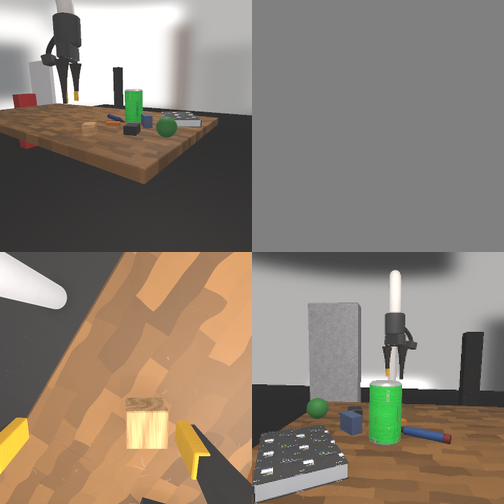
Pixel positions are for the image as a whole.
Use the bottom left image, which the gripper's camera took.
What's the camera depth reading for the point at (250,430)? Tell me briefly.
I'd say 214mm.

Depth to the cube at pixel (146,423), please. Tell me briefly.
Roughly 174mm from the viewpoint.

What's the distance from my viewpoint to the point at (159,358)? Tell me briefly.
Depth: 196mm.

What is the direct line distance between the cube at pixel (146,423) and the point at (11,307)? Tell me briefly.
The distance is about 838mm.

